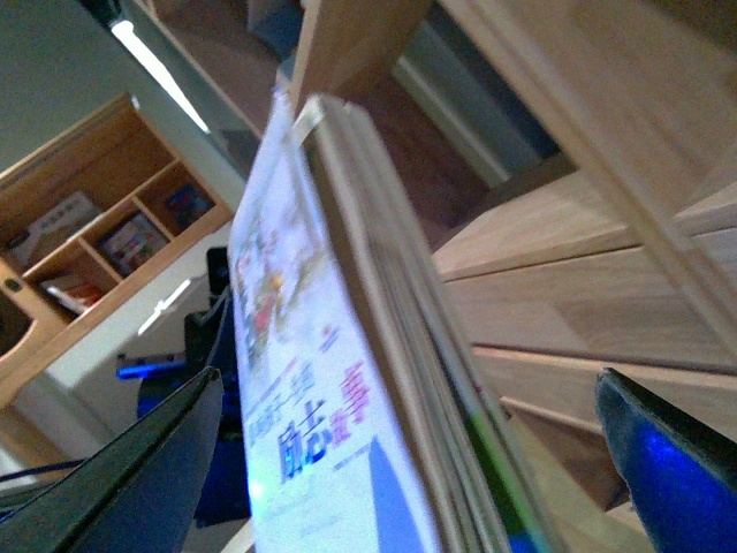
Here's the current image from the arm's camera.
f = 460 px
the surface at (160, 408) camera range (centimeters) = 9
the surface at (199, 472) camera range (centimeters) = 9
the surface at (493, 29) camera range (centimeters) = 30
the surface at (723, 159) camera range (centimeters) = 32
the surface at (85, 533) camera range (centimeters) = 6
